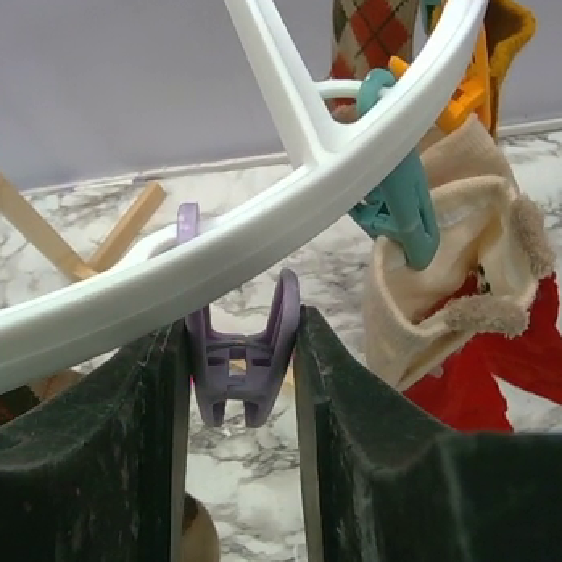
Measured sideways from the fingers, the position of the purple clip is 0.2in to the right.
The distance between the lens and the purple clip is 5.6in.
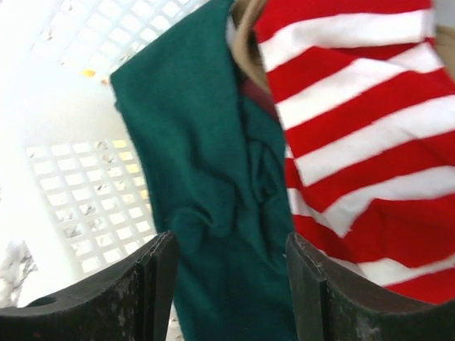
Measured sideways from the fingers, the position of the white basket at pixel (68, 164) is 3.8in to the left.
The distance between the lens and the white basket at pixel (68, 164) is 7.3in.
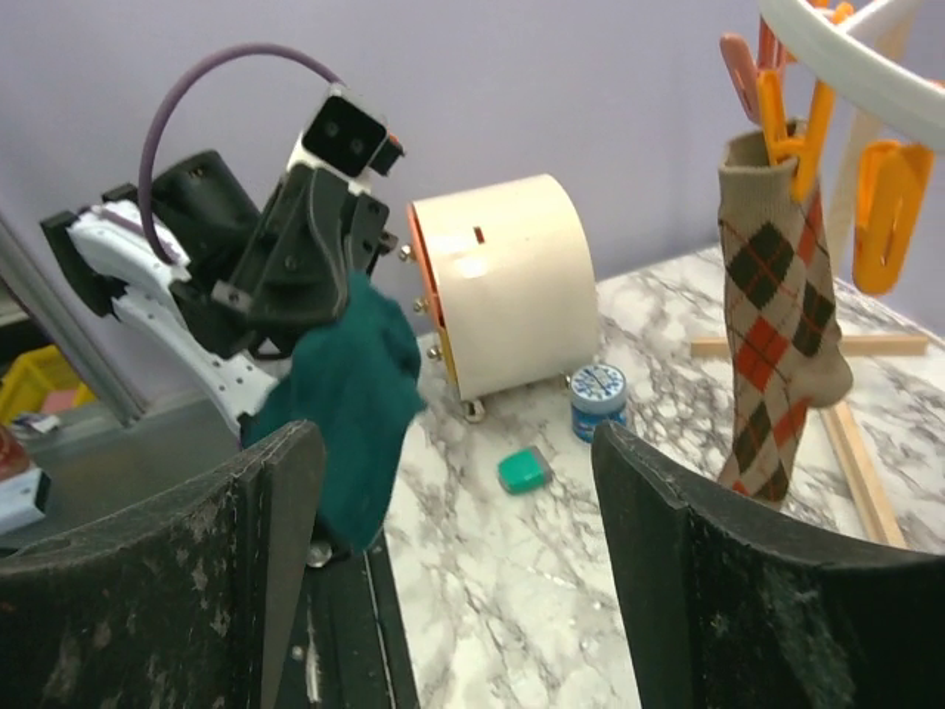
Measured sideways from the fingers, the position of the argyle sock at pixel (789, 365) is 6.0in to the right.
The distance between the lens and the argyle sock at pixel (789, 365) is 10.6in.
